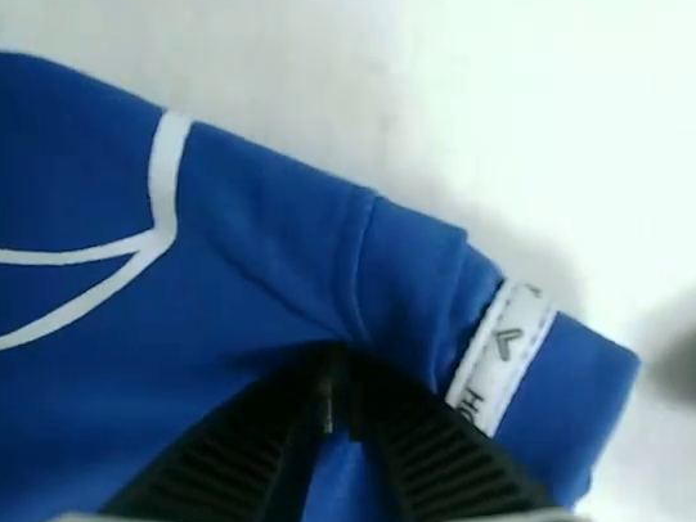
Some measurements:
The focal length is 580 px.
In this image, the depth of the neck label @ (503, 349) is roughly 10.9 cm.
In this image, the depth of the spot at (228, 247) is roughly 11.3 cm.
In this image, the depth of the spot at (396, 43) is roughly 10.2 cm.
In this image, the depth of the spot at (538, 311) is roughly 10.8 cm.
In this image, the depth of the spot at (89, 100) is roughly 10.5 cm.
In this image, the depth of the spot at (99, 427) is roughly 12.5 cm.
